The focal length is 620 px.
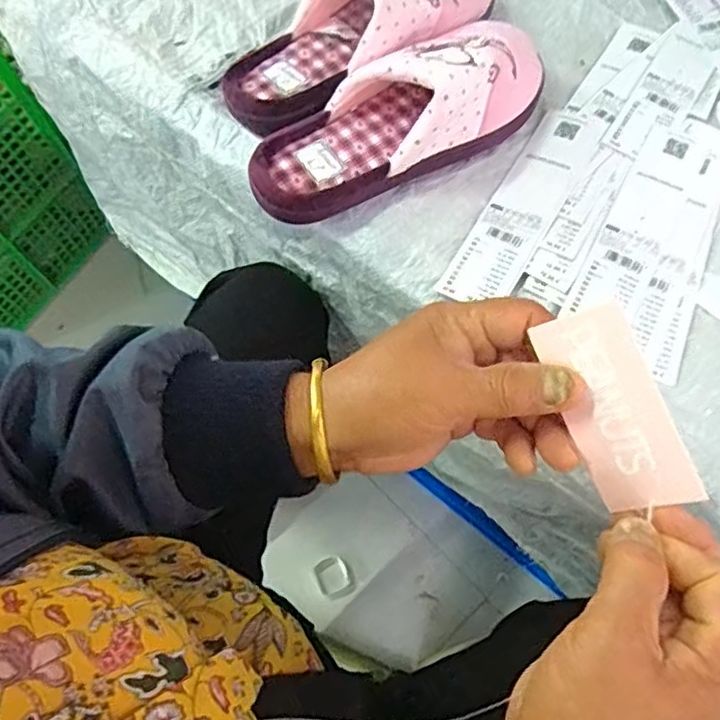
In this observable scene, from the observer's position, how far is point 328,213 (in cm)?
44.7

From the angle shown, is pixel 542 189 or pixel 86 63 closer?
pixel 542 189

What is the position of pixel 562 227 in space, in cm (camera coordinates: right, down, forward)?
(14.2, -9.3, 43.6)

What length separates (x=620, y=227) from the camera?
0.431 m

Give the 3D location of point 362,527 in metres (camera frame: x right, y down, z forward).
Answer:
(0.004, 0.235, 0.879)

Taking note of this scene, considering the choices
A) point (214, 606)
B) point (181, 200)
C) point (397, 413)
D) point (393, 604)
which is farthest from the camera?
point (393, 604)

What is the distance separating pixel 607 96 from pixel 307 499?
2.101ft

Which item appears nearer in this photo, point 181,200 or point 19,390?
point 19,390

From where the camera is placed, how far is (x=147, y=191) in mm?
621

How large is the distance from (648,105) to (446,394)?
344mm

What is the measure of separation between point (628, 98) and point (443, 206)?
17.5cm

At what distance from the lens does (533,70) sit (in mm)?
455

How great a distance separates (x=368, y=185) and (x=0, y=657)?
0.346 m

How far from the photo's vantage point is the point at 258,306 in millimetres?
547

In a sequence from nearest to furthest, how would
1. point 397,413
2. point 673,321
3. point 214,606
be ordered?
point 397,413, point 214,606, point 673,321

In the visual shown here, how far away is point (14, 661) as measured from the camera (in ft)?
0.662

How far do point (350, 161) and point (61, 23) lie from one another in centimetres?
32.2

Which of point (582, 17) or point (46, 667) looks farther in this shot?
point (582, 17)

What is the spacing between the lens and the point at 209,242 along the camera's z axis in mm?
641

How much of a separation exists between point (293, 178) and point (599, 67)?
0.270m

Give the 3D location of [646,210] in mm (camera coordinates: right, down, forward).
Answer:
(202, -106, 437)

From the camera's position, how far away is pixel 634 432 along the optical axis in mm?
269

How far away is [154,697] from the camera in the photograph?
23.2 cm
